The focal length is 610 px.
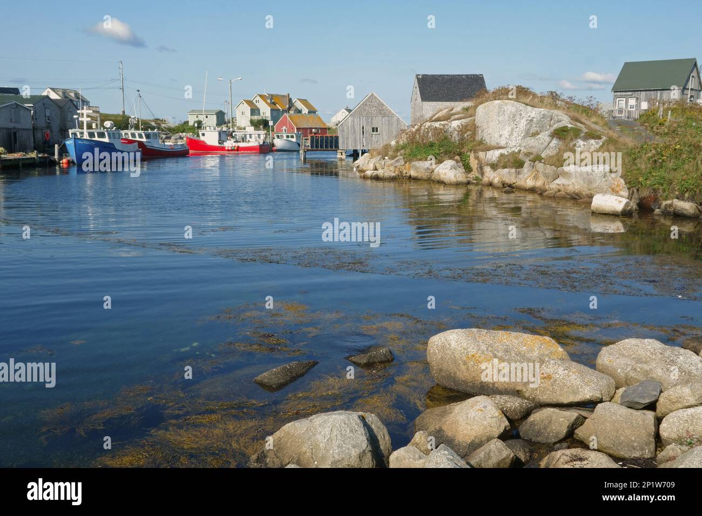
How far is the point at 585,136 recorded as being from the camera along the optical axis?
34750mm

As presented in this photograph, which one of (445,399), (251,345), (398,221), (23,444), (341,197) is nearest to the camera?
(23,444)

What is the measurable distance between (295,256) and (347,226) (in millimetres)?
5668

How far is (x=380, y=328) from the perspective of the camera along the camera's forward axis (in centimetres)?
1063

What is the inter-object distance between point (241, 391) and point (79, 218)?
732 inches

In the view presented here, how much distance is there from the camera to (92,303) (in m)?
11.9

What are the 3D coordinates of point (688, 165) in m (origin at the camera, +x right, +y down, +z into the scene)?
(13.39, -3.66, 24.20)

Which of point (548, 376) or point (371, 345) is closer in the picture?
point (548, 376)

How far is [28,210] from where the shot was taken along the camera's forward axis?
2653 cm

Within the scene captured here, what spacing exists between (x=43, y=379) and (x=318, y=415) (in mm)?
4332

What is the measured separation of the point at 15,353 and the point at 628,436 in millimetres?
8532

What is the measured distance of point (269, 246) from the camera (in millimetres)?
18125

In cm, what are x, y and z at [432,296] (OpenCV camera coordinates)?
(169, 79, 1266)

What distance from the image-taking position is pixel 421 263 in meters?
15.8

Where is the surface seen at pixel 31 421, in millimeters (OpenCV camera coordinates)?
(-3845, 1966, 7336)

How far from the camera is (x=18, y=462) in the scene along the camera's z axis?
6484mm

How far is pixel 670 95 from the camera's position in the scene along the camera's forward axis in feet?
185

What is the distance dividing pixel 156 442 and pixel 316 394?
7.05 ft

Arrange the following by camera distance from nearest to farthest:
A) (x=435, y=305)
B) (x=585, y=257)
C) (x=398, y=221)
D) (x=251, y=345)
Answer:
1. (x=251, y=345)
2. (x=435, y=305)
3. (x=585, y=257)
4. (x=398, y=221)

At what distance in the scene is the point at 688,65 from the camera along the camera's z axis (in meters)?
57.7

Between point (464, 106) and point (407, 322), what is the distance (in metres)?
41.1

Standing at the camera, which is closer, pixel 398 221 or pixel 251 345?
pixel 251 345
